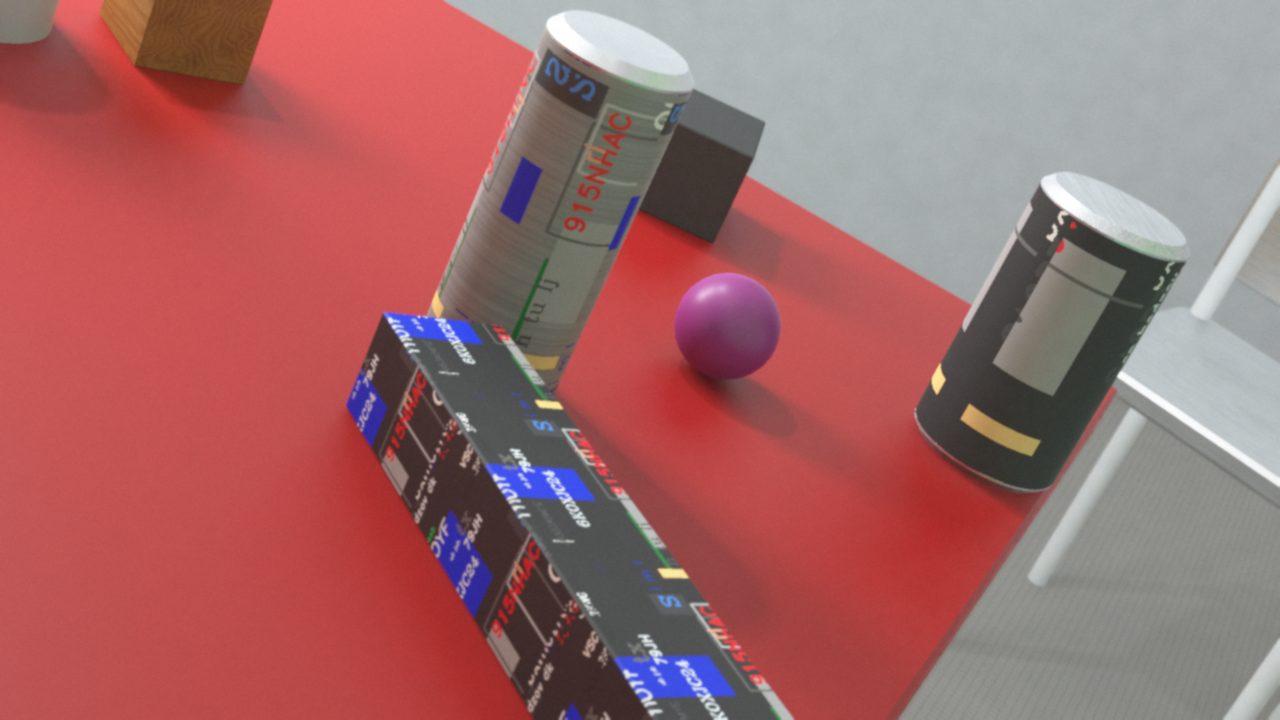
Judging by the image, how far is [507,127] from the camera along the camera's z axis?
0.614 metres

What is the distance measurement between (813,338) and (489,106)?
21.3cm

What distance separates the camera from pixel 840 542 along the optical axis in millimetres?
663

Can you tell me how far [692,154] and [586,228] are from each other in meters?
0.258

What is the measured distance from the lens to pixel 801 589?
62.2 centimetres

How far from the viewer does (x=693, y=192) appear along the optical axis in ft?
2.841

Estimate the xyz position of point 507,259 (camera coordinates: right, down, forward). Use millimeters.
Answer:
(-44, -34, 615)

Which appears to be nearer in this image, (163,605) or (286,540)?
(163,605)

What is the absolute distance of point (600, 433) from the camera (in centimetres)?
66.0

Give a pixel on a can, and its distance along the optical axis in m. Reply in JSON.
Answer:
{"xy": [564, 185], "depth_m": 0.601}

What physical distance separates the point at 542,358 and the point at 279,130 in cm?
21.2

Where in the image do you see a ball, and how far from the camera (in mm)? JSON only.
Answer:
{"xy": [727, 326], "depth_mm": 715}

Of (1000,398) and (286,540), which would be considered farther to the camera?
(1000,398)

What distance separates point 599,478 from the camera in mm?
549

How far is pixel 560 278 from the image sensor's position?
617mm

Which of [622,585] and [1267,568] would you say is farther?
[1267,568]

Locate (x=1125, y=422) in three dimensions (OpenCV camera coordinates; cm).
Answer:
(67.3, 8.7, 254.1)

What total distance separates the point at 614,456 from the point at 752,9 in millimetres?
2598

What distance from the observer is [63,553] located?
1.570 feet
